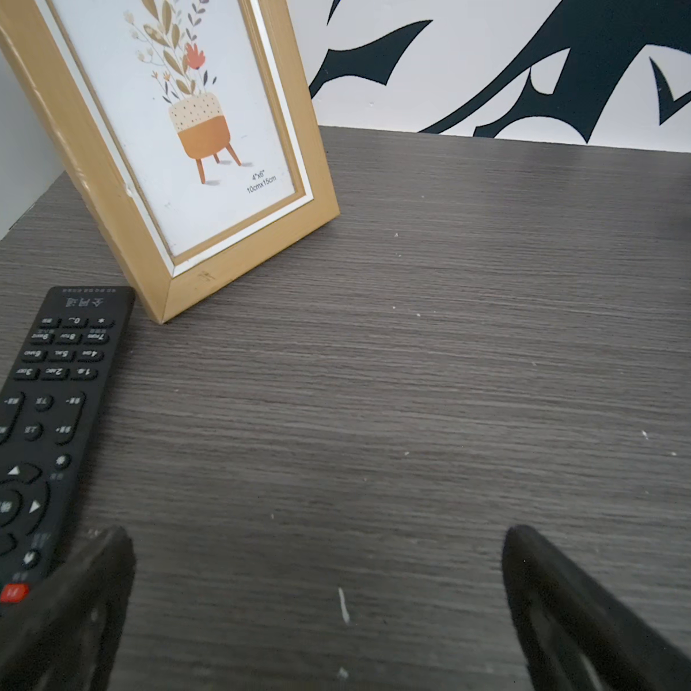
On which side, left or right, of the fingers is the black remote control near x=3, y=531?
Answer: left
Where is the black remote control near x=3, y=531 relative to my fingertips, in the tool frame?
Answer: 0.113 m to the left, 0.037 m down, 0.033 m forward
